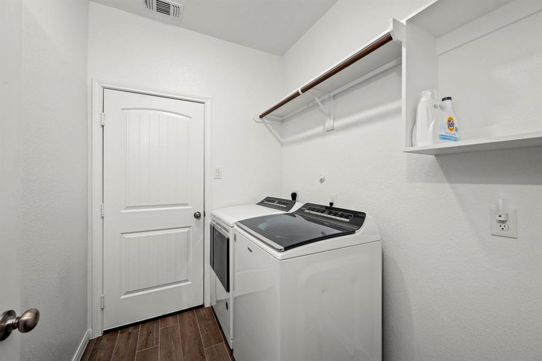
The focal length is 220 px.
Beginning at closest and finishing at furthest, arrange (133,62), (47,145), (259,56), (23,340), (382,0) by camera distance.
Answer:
(23,340) < (47,145) < (382,0) < (133,62) < (259,56)

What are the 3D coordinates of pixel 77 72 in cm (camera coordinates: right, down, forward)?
(-137, -76, 153)

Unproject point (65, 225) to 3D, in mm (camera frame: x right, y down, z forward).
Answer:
(-1261, 279, 1329)

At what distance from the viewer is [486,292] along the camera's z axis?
0.93 m

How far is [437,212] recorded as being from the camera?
1.09m

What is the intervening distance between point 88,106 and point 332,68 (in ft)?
6.18

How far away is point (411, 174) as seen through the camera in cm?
119

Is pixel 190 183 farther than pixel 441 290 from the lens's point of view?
Yes

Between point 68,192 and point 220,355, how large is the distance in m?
1.49

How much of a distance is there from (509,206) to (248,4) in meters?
2.13

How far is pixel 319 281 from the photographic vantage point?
1.03 meters

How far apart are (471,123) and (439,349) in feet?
3.62

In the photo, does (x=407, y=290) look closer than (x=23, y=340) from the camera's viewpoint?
No

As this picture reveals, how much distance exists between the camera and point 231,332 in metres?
1.51

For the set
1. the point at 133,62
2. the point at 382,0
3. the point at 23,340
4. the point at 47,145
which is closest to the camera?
the point at 23,340

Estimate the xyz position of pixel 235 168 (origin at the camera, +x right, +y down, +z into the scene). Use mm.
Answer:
(-375, -130, 2287)

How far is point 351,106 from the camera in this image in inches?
61.9

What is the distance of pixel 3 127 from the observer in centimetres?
51

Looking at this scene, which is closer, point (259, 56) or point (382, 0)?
point (382, 0)

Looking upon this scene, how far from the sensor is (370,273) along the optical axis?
121 cm

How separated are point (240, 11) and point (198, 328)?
2.70 m

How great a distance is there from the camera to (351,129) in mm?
1572

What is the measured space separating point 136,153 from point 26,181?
948 millimetres
